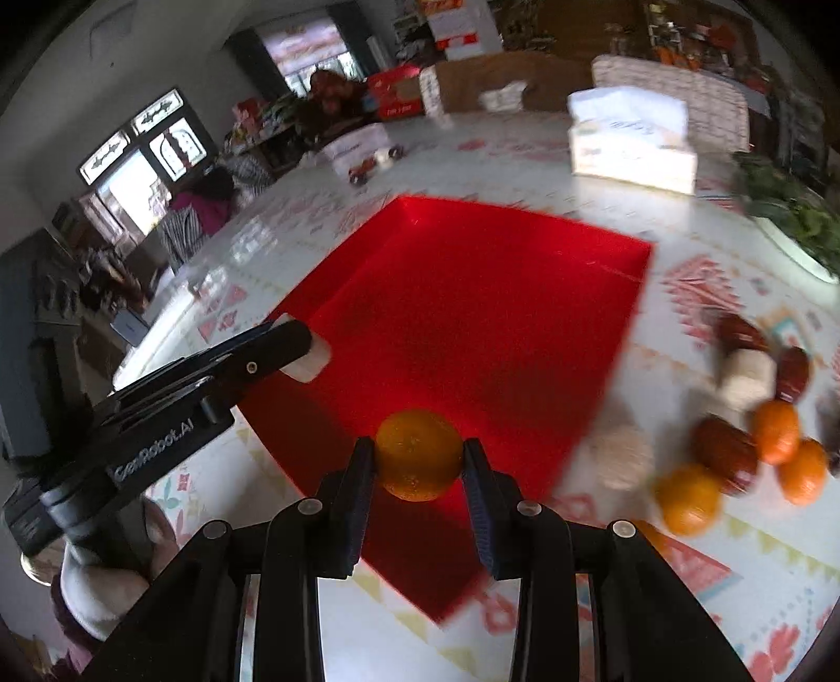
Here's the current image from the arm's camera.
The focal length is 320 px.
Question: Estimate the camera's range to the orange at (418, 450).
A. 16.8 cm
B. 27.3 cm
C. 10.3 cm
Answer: C

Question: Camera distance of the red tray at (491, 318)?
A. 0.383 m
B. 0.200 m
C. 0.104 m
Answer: B

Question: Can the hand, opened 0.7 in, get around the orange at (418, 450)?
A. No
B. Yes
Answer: A

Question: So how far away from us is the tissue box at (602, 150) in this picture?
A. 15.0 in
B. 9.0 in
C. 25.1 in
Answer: B

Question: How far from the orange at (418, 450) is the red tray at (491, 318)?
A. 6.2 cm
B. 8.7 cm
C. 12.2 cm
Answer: C

